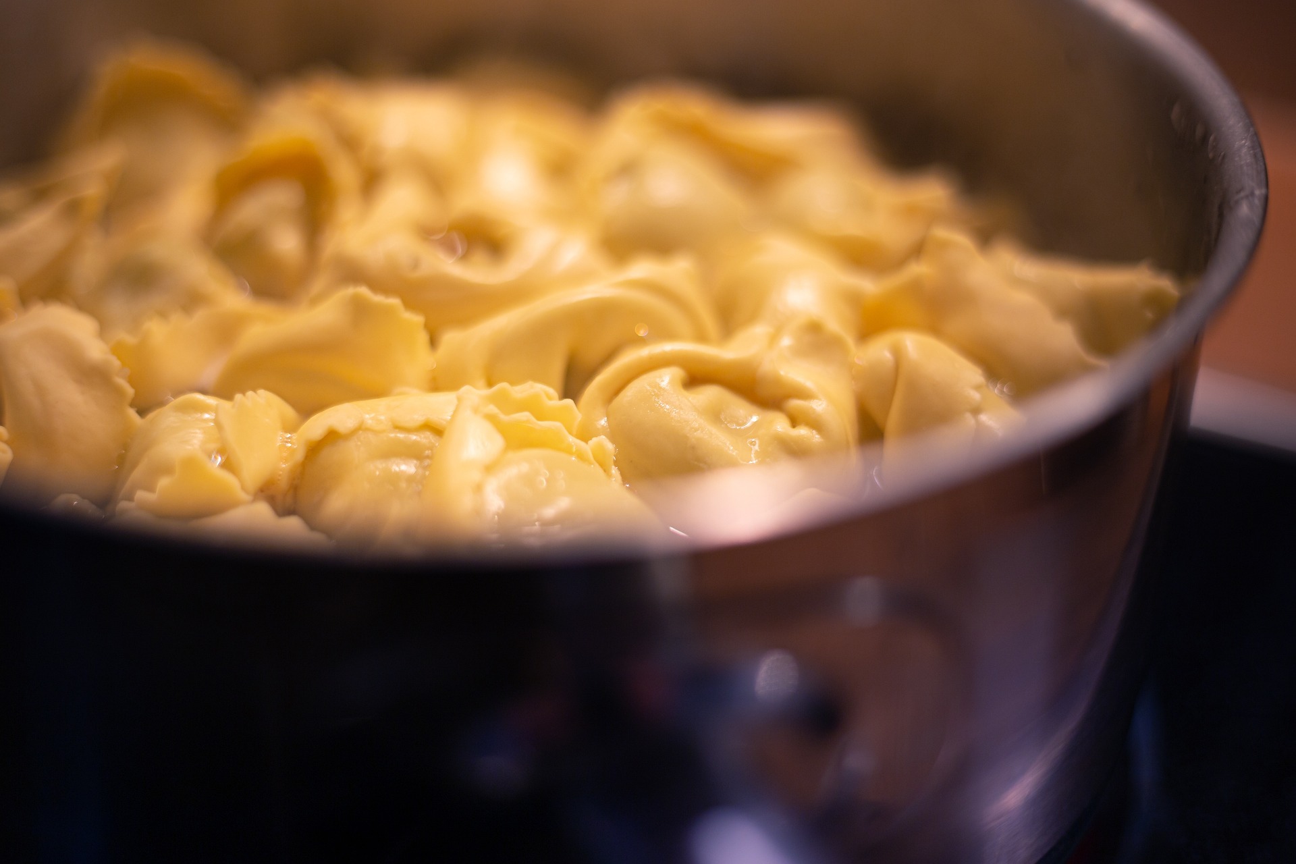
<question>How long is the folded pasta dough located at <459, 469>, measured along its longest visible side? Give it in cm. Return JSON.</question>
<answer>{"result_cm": 3.9}</answer>
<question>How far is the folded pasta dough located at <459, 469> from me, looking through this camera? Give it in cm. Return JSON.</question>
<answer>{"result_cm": 17.9}</answer>
